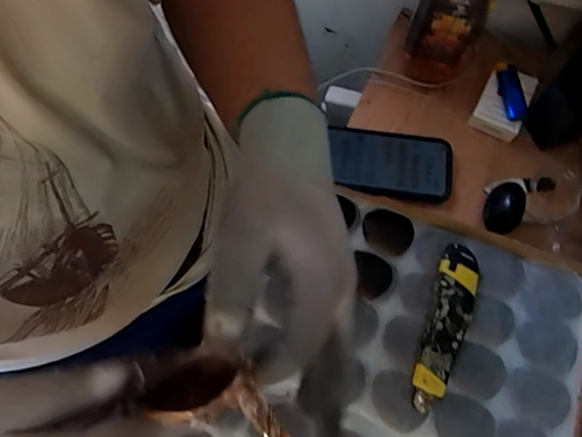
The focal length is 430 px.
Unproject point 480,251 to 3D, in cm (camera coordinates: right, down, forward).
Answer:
(19.8, 3.4, 45.3)

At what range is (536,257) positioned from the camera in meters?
0.446

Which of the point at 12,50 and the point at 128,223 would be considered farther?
the point at 128,223

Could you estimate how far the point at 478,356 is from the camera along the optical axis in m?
0.415

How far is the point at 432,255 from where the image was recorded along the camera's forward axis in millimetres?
455

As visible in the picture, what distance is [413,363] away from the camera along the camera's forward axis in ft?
1.347

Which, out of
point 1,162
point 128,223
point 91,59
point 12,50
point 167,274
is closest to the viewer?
point 12,50

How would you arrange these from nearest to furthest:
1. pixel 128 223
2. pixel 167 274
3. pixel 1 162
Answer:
pixel 1 162
pixel 128 223
pixel 167 274

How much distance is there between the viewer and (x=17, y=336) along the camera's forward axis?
0.293 metres

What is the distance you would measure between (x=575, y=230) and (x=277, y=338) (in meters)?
0.440

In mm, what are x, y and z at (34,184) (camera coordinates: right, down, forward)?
(-155, -21, 261)

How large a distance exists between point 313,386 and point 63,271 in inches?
7.16

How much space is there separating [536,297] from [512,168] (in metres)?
0.173

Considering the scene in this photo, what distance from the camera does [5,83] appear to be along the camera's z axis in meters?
0.204

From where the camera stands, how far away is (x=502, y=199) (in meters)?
0.488

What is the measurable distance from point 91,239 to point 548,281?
42.6 cm

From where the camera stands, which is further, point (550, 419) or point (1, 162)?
point (550, 419)

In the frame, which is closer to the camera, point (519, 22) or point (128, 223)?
point (128, 223)

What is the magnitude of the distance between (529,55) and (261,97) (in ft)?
1.503

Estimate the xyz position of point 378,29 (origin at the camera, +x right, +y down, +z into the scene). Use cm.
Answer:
(13.9, -30.0, 68.4)

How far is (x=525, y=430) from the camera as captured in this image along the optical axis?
0.399 meters

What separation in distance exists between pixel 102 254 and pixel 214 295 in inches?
5.02

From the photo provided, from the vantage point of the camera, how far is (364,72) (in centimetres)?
58.5
